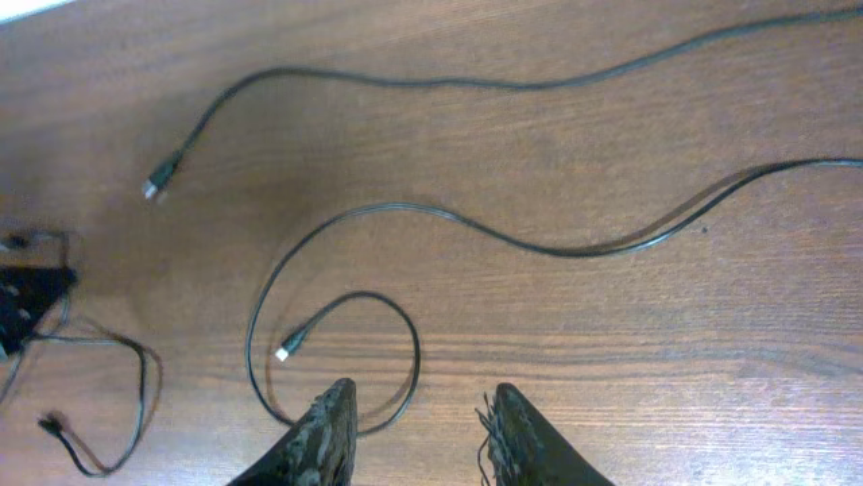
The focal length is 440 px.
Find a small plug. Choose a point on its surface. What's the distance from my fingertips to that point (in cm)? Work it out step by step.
Where the fingertips would meet: pixel (426, 403), depth ≈ 9.5 cm
Small plug: pixel (159, 177), depth ≈ 39.7 cm
Forward = object depth − fingertip depth = 39.7 − 9.5 = 30.2 cm
Right of the fingertips ≈ -24.5 cm
Down from the fingertips ≈ -9.4 cm
Straight-line distance = √(forward² + right² + down²) = √(30.2² + (-24.5)² + (-9.4)²) = 40.0 cm
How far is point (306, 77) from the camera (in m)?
0.380
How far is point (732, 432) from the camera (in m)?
0.250
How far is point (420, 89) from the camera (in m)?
0.347
